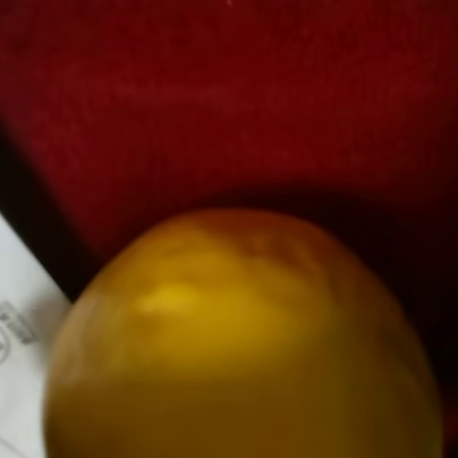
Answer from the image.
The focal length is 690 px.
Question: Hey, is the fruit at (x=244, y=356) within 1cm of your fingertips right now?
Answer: no

